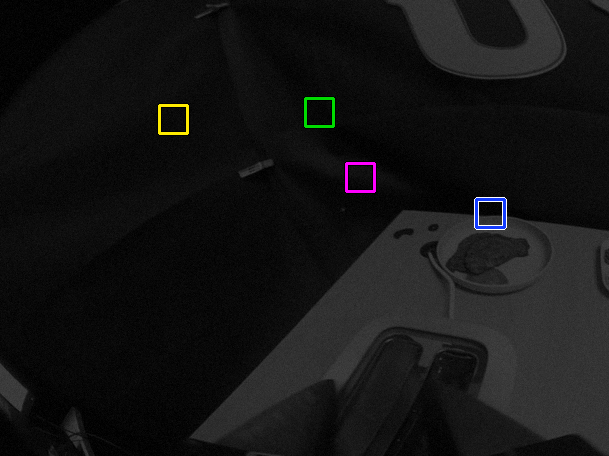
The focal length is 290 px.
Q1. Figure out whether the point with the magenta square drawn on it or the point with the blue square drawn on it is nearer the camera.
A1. The point with the blue square drawn on it

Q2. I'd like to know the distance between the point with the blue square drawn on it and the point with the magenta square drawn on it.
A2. About 0.324 m

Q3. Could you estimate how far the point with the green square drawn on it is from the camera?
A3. About 0.681 m

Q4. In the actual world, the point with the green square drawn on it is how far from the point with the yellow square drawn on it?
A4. About 0.374 m

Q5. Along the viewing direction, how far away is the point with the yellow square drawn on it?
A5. About 0.644 m

